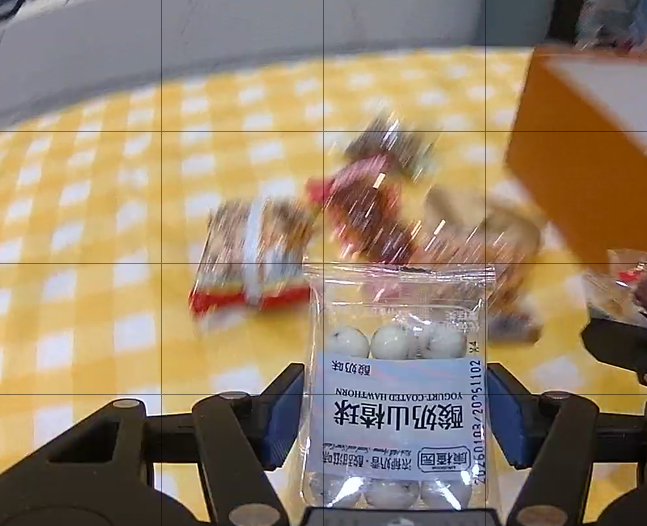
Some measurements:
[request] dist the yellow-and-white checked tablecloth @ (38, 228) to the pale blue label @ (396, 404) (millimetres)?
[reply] 378
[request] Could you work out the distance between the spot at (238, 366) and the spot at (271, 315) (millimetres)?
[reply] 42
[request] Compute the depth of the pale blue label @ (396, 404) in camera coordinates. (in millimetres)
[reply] 129
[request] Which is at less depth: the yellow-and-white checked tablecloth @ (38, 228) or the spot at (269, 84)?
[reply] yellow-and-white checked tablecloth @ (38, 228)
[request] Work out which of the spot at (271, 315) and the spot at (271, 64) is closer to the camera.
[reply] spot at (271, 315)
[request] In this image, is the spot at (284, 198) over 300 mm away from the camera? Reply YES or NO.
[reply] YES
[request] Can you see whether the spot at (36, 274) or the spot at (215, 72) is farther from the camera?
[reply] spot at (215, 72)
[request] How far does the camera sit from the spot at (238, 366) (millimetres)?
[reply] 291
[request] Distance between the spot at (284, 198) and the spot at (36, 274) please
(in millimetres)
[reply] 215
